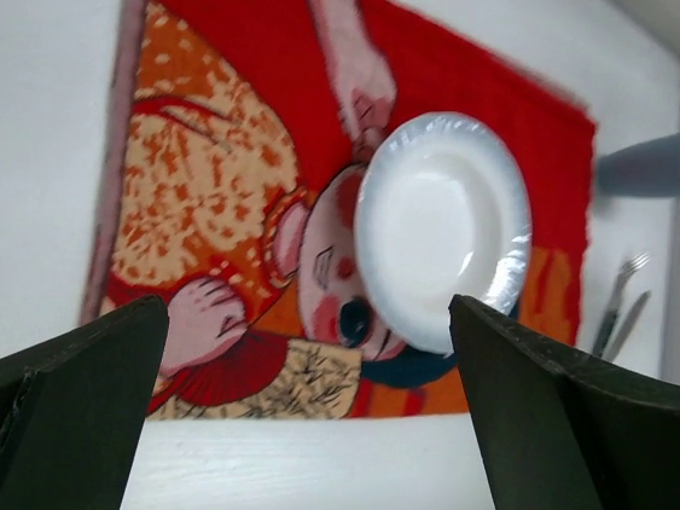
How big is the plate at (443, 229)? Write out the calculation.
Physical size ~ 20.8 cm
Opposite edges: (432, 352), (452, 112)
Size in pixels = sqrt((452 - 432)**2 + (352 - 112)**2) = 241 px
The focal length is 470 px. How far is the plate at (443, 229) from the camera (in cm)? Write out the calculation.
Distance from the camera = focal length * physical size / size in pixels = 470 * 20.8 / 241 = 40.6 cm
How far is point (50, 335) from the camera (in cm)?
29.2
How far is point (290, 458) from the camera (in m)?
0.379
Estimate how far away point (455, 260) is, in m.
0.455
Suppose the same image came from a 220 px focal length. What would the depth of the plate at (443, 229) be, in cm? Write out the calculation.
Distance from the camera = focal length * physical size / size in pixels = 220 * 20.8 / 241 = 19.0 cm
